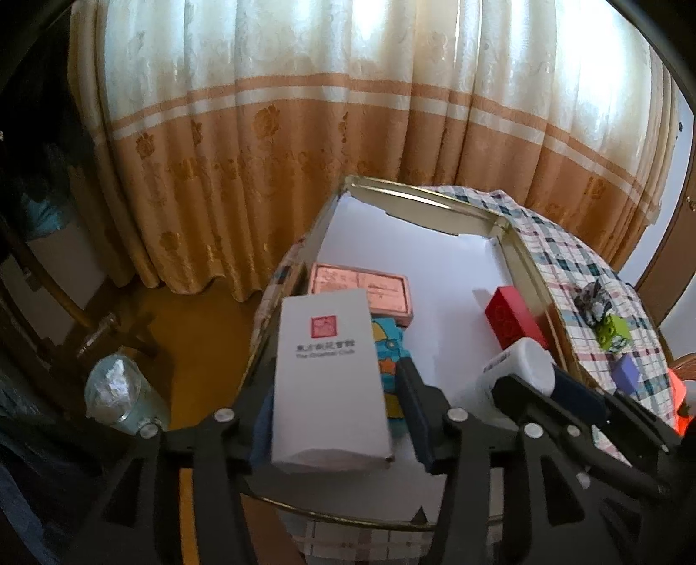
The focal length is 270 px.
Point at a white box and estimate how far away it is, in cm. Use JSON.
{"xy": [329, 413], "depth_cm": 8.8}
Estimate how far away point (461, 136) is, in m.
0.46
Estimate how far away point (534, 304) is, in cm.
18.5
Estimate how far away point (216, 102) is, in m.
0.46
